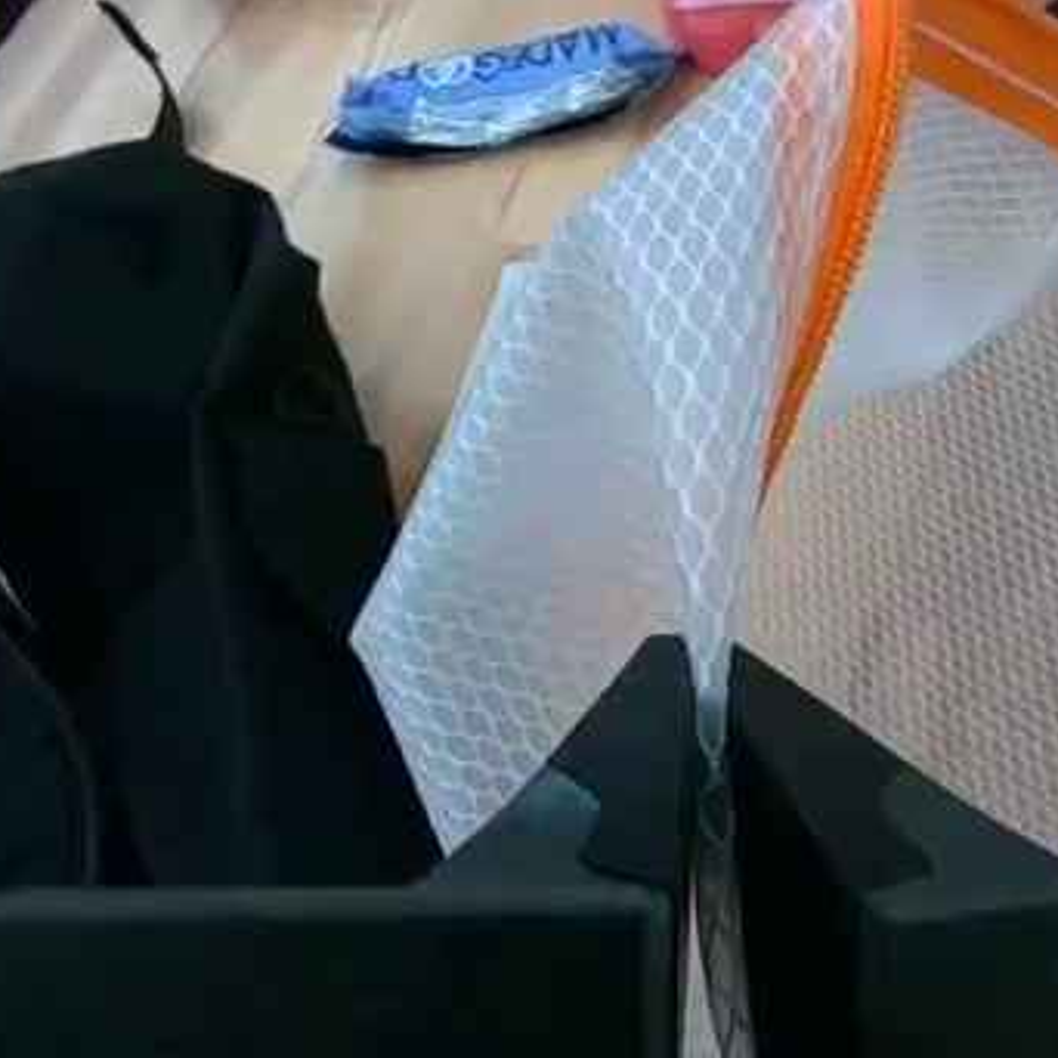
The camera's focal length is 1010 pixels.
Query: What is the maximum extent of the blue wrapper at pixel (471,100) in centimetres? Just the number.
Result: 12.8
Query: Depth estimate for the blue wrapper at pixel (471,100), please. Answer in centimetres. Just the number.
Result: 35.7
